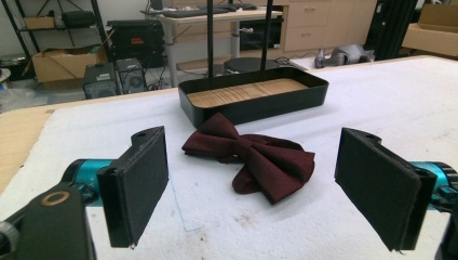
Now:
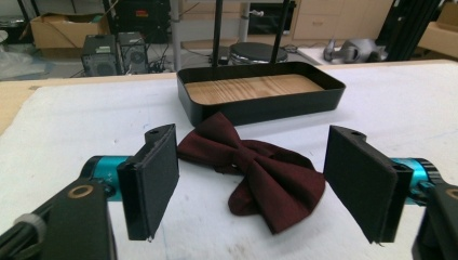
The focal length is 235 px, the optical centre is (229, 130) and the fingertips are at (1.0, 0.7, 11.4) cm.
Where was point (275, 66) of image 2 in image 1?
[266, 73]
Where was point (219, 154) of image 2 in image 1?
[221, 146]
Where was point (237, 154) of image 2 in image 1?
[236, 144]
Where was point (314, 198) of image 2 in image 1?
[305, 172]
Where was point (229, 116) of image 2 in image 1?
[227, 115]
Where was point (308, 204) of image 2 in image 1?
[300, 177]
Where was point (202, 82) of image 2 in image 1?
[201, 92]
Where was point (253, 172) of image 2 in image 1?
[251, 157]
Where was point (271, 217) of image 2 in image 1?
[269, 190]
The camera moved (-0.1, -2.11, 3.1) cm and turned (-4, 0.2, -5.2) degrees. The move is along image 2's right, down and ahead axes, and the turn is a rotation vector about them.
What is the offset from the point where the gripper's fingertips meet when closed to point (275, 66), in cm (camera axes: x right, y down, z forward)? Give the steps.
Match in image 1: (266, 73)
Lens distortion: small
Corrected for the turn = (266, 73) rotated by (4, -0.2, 5.2) degrees = (272, 59)
Shift in y = 59 − 66 = -7 px, too small to triangulate
Depth ≈ 35.2 cm
Right of the camera = (x − centre x) × depth / focal length = (275 − 229) × 35.2 / 235 = 6.9 cm
Down from the camera = (y − centre y) × depth / focal length = (66 − 130) × 35.2 / 235 = -9.6 cm
From the fingertips = (right, down, depth) − fingertips = (6.9, -9.6, 35.2) − (1.0, 0.7, 11.4) = (5.9, -10.3, 23.8) cm
Between the fingers? no
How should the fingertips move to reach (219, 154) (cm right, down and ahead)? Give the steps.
Match in image 1: (221, 146)
Lens distortion: small
Corrected for the turn = (221, 146) rotated by (4, -0.2, 5.2) degrees = (220, 129)
Shift in y = 129 − 154 = -25 px
Pixels from centre = 129 − 130 = -1 px
Depth = (focal length × move down − pixels from centre × move ahead) / shift = (235 × (-2.11) − (-1) × 3.1) / (-25) = (-495.85 − (-3.1)) / (-25) = -492.75 / (-25) = 19.7 cm
Right of the camera = (x − centre x) × depth / focal length = (219 − 229) × 19.7 / 235 = -0.8 cm
Down from the camera = (y − centre y) × depth / focal length = (154 − 130) × 19.7 / 235 = 2.0 cm
From the fingertips = (right, down, depth) − fingertips = (-0.8, 2.0, 19.7) − (1.0, 0.7, 11.4) = (-1.8, 1.3, 8.3) cm
Between the fingers? no
